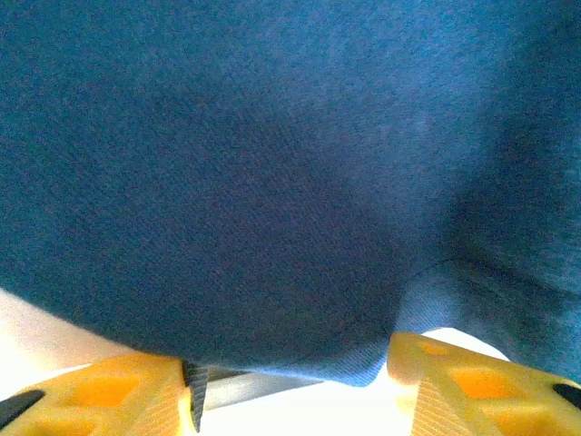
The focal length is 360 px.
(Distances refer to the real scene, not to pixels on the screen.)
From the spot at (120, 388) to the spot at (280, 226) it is 47 mm.
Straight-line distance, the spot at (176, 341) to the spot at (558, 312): 88 mm.
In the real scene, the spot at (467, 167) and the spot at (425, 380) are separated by 49 mm, point to point.
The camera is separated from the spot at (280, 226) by 74 mm.
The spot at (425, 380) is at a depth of 67 mm.
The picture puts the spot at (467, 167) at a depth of 84 mm.
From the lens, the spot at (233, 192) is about 69 mm away.
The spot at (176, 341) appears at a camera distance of 75 mm.
